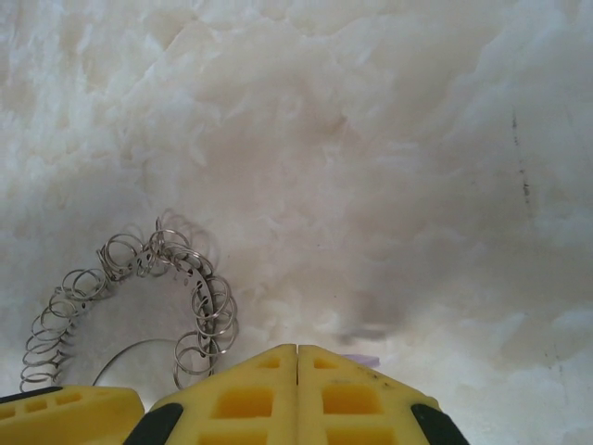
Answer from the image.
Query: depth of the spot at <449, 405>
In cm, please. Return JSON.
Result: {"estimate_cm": 13.2}
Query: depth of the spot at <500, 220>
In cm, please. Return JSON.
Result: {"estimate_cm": 12.9}
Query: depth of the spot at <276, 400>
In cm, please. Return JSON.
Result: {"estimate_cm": 6.6}
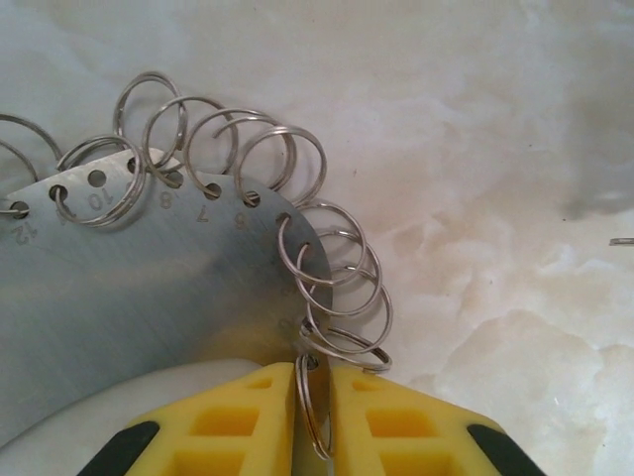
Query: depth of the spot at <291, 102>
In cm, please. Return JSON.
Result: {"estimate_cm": 10.4}
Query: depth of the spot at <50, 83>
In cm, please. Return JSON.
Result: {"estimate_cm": 9.7}
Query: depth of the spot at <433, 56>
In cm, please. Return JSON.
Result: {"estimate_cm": 11.0}
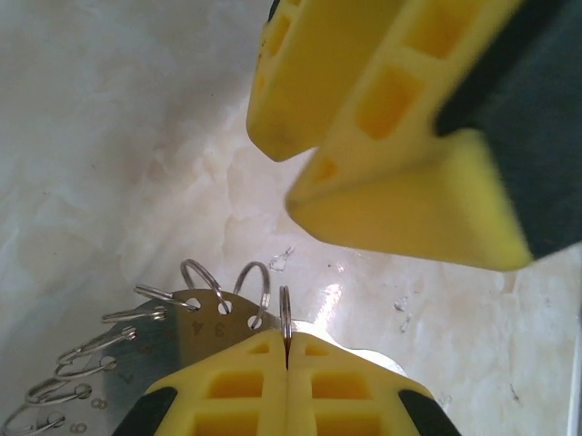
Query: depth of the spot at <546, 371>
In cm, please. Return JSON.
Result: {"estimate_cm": 22.3}
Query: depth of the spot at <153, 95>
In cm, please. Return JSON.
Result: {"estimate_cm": 15.9}
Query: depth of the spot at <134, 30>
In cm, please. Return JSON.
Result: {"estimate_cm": 16.2}
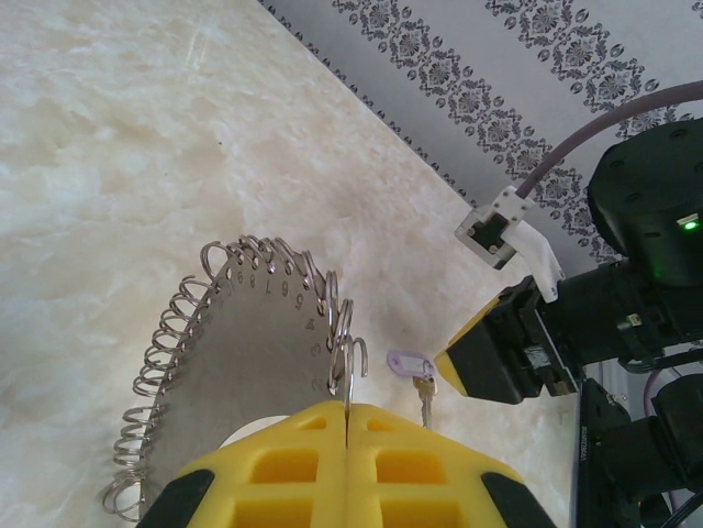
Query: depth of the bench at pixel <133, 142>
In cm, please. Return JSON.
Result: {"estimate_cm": 33.3}
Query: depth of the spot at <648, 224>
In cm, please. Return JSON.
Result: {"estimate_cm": 19.2}
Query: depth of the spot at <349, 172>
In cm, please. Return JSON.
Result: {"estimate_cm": 48.0}
